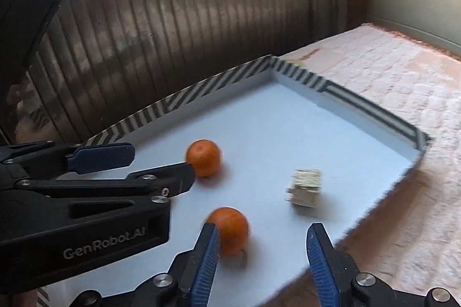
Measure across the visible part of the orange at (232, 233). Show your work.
Actual size: about 3.1 cm
Edge pixels: (221, 208), (240, 251)
Apparent size = sqrt((240 - 221)^2 + (251 - 208)^2) = 47 px
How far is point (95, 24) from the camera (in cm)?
26.8
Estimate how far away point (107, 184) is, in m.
0.097
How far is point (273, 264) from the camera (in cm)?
16.3
